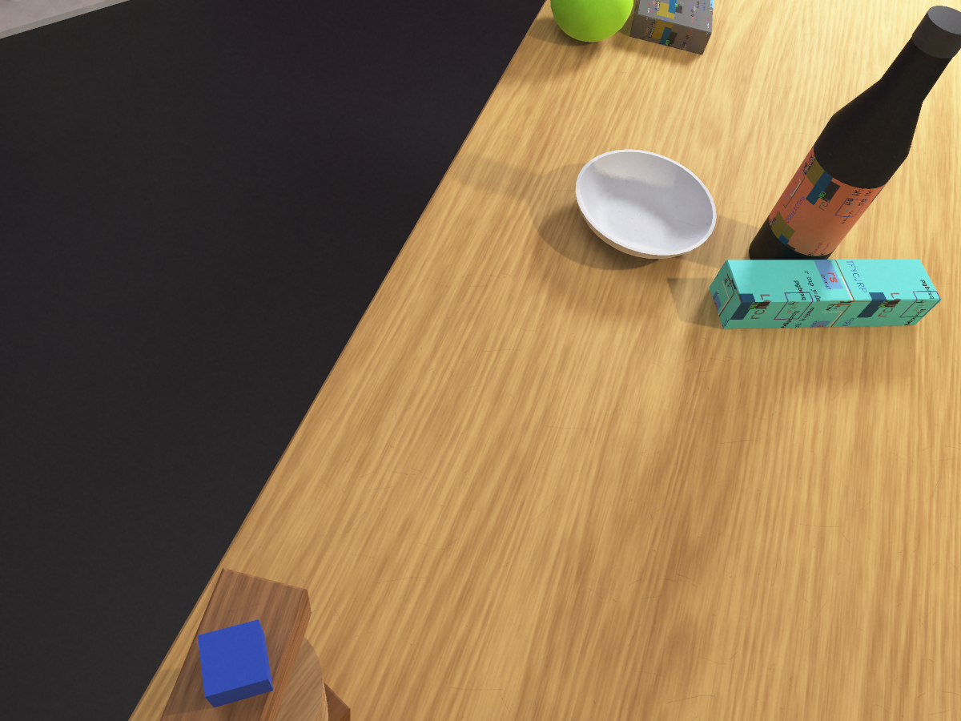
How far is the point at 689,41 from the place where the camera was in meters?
0.82

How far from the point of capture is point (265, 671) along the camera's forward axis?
26.4 centimetres

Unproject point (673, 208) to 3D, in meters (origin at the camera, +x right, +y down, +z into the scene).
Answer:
(0.170, -0.134, 0.683)

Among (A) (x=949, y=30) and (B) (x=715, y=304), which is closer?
(A) (x=949, y=30)

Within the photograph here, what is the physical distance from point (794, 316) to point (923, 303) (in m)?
0.11

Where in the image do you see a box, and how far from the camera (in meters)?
[822,293], 0.610 meters

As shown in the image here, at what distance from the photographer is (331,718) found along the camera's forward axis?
0.38 meters

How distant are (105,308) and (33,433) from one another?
1.004 feet

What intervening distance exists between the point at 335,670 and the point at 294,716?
143mm

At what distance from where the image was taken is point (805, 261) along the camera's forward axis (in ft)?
2.06

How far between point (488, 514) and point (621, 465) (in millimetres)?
103

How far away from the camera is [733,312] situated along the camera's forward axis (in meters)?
0.61

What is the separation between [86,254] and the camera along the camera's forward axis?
171.0 centimetres

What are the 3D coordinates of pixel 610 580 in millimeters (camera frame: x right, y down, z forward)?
(84, 141, 498)

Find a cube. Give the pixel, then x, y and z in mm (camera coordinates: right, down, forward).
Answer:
(235, 663), at (-83, 103, 264)

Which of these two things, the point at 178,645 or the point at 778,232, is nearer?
the point at 178,645

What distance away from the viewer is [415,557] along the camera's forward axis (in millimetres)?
489

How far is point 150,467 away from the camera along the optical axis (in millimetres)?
1465
